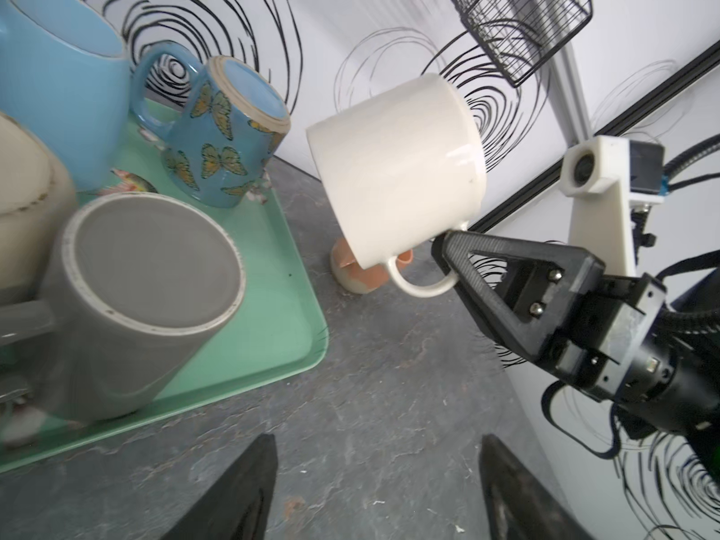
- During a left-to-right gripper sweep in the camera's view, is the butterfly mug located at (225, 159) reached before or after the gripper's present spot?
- Before.
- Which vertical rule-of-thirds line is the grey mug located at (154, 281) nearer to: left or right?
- Left.
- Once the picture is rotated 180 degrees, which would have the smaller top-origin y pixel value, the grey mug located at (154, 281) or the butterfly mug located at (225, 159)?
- The grey mug.
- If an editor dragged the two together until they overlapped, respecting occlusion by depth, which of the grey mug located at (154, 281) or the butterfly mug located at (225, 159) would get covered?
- The butterfly mug.
